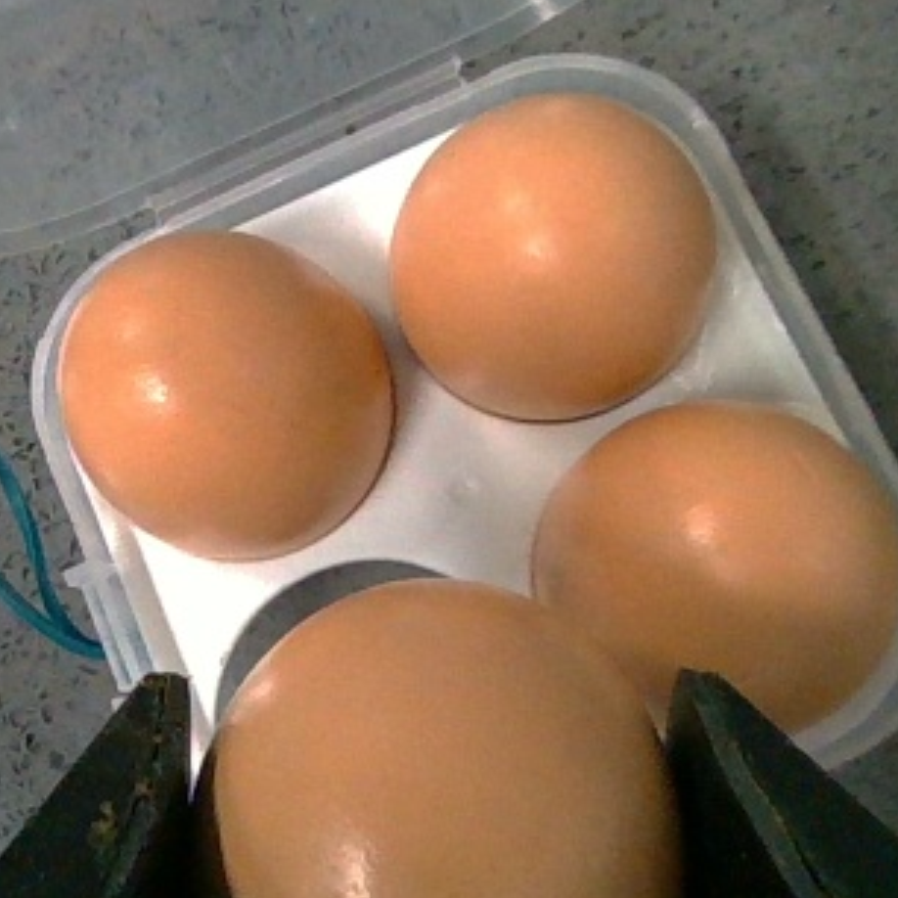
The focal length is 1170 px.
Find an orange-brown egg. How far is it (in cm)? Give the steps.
Location: (438, 849)
Edges: (195, 862), (679, 862)
Span in pixels = 679 - 195 = 484 px
Actual span ≈ 3.6 cm
Distance from the camera = focal length · actual span / span in pixels = 1170 · 3.6 / 484 = 8.7 cm
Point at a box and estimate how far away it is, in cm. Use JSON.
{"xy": [482, 485], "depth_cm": 15.1}
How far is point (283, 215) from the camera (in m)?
0.158
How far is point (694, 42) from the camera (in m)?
0.194
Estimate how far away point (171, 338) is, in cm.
13.1
